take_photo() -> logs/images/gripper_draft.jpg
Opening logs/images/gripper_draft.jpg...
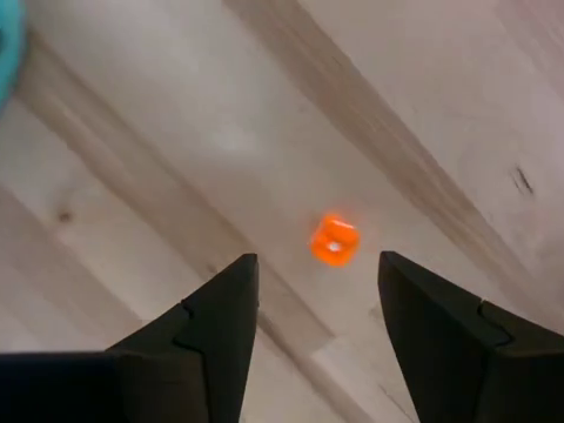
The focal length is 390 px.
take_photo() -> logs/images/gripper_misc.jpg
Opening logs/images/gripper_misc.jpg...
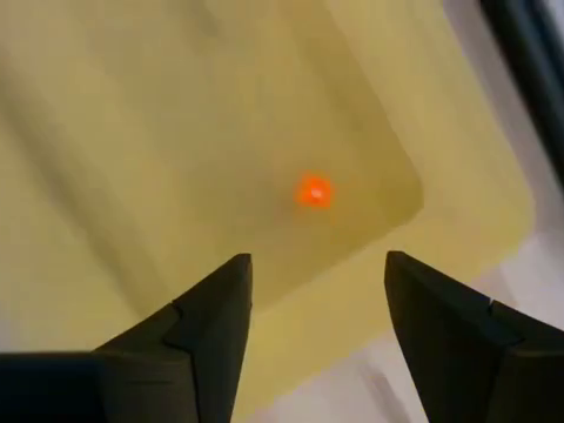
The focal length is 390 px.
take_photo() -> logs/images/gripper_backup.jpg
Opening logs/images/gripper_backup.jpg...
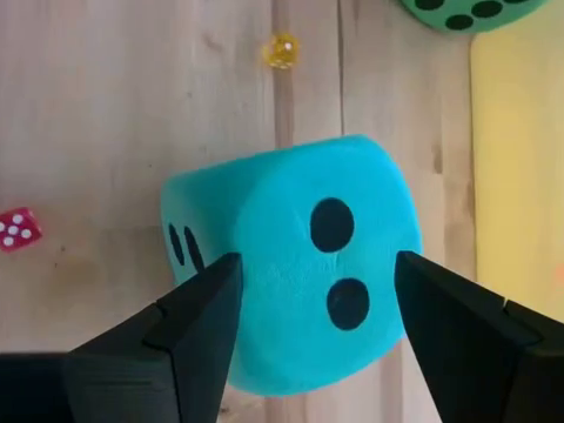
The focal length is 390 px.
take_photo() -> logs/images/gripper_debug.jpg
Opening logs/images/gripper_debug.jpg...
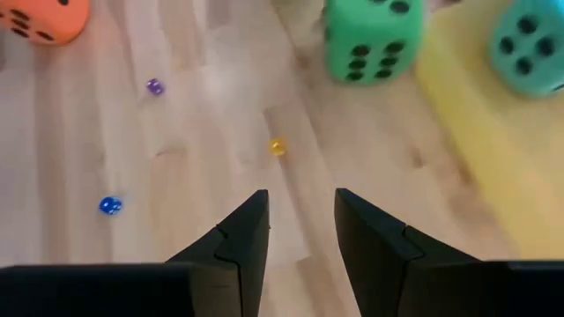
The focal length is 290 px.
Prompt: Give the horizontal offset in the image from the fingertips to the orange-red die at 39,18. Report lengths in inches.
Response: 11.2 to the left

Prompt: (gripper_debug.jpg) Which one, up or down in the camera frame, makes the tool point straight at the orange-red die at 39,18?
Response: up

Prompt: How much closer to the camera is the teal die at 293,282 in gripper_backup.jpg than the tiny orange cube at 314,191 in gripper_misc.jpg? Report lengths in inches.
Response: 3.6

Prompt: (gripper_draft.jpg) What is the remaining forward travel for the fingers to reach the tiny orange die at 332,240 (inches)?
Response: 1.5

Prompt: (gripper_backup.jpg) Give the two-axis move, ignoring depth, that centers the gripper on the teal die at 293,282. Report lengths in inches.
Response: 0.4 to the left, then 0.3 down

